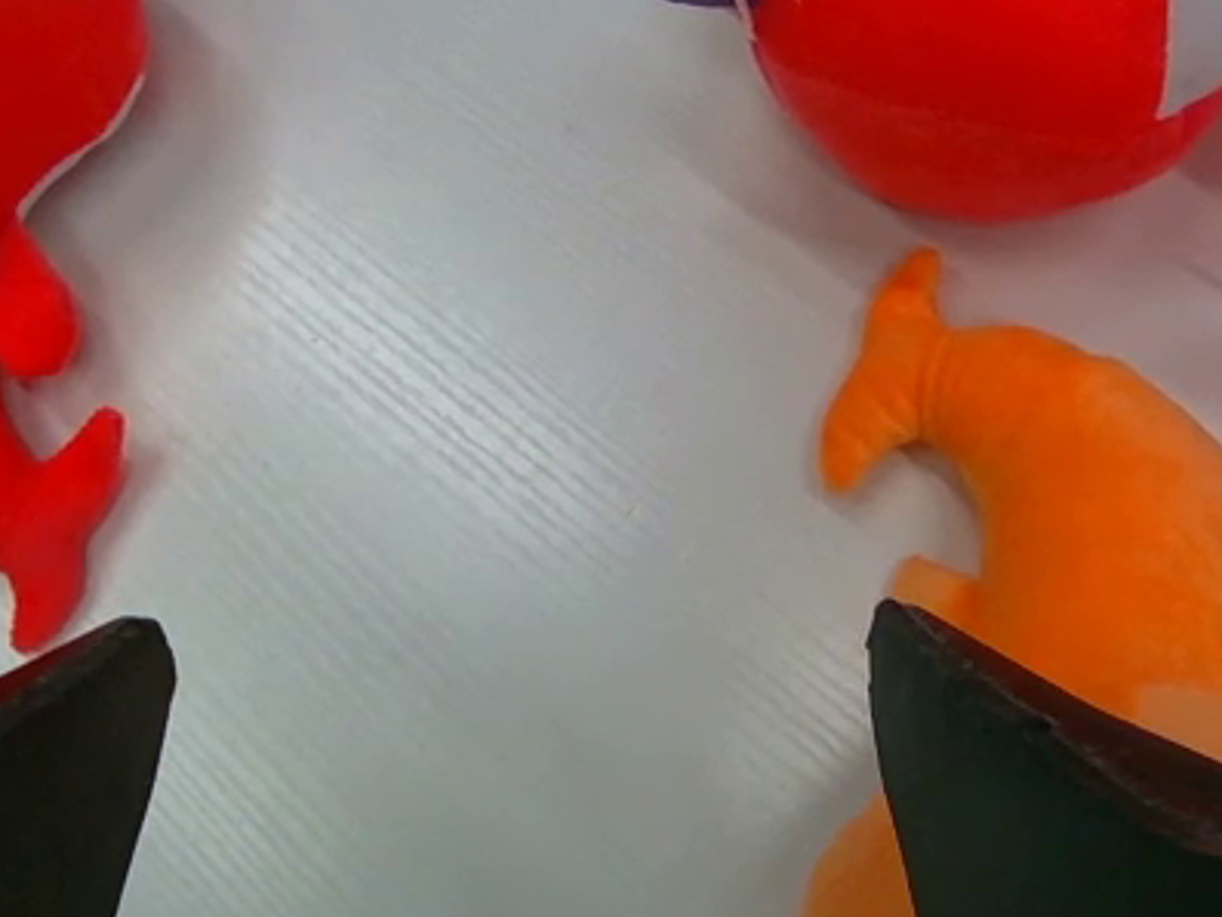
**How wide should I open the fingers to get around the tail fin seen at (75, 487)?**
Approximately 1.9 centimetres.

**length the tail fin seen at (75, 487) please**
Approximately 6.8 centimetres.

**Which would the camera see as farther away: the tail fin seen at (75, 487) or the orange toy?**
The tail fin.

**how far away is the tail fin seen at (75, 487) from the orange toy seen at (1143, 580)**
Approximately 25.8 centimetres.

